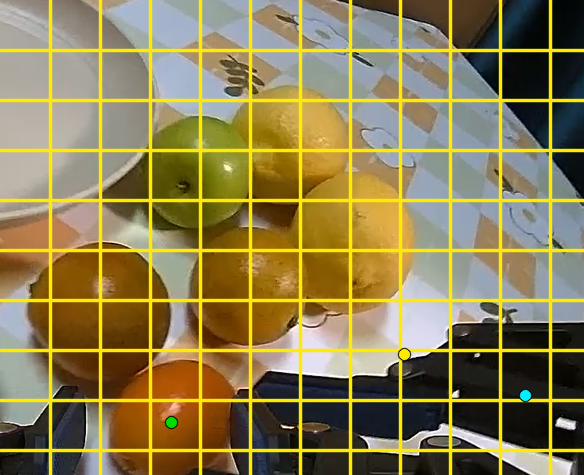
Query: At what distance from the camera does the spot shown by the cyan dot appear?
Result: Roughly 15.6 cm from the viewpoint.
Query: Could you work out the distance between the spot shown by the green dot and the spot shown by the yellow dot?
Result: It comes to 14.8 cm.
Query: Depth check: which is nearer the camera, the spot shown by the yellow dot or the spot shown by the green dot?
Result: The spot shown by the green dot is nearer the lens.
